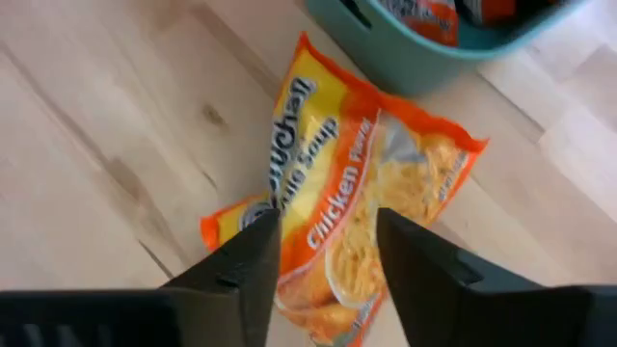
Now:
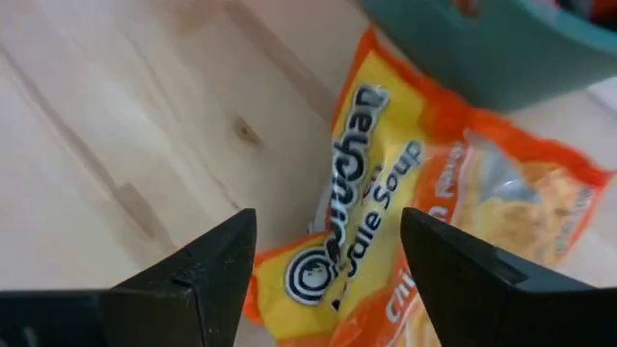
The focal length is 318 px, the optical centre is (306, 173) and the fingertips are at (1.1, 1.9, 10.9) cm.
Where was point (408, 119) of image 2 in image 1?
[330, 102]
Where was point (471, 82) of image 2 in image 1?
[386, 73]
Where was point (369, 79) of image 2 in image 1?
[301, 72]
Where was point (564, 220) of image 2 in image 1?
[446, 176]
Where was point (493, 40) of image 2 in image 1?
[387, 44]
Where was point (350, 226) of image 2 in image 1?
[283, 181]
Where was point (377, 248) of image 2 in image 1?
[301, 195]
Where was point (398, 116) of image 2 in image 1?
[321, 100]
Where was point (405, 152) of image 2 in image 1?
[323, 127]
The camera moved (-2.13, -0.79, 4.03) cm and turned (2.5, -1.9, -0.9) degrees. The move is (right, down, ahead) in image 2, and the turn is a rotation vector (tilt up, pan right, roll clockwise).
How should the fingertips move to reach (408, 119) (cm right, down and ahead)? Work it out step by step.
Match in image 1: (330, 102)
Lens distortion: small
With the camera's turn undone = (330, 102) rotated by (-2.5, 1.9, 0.9) degrees = (341, 117)
Disparity in x = 341 - 408 = -67 px
Pixels from centre = 341 - 306 = 35 px
Depth = (focal length × move right - pixels from centre × move ahead) / disparity = (318 × (-2.13) - 35 × 4.03) / (-67) = (-677.34 - 141.05) / (-67) = -818.39 / (-67) = 12.2 cm
Right of the camera = (x - centre x) × depth / focal length = (408 - 306) × 12.2 / 318 = 3.9 cm
Down from the camera = (y - centre y) × depth / focal length = (119 - 173) × 12.2 / 318 = -2.1 cm
Offset = (right, down, depth) - fingertips = (3.9, -2.1, 12.2) - (1.1, 1.9, 10.9) = (2.8, -4.0, 1.3) cm
If I closed now, would that point be between the fingertips? no
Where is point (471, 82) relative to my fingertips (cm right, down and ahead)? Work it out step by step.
Match in image 1: (386, 73)
Lens distortion: small
With the camera's turn undone = (386, 73) rotated by (-2.5, 1.9, 0.9) degrees = (398, 89)
Disparity in x = 398 - 471 = -73 px
Pixels from centre = 398 - 306 = 92 px
Depth = (focal length × move right - pixels from centre × move ahead) / disparity = (318 × (-2.13) - 92 × 4.03) / (-73) = (-677.34 - 370.76) / (-73) = -1048.1 / (-73) = 14.4 cm
Right of the camera ≈ 7.6 cm
Down from the camera ≈ -4.2 cm
Offset = (right, down, depth) - fingertips = (7.6, -4.2, 14.4) - (1.1, 1.9, 10.9) = (6.5, -6.1, 3.5) cm
If I closed now, would that point be between the fingertips? no
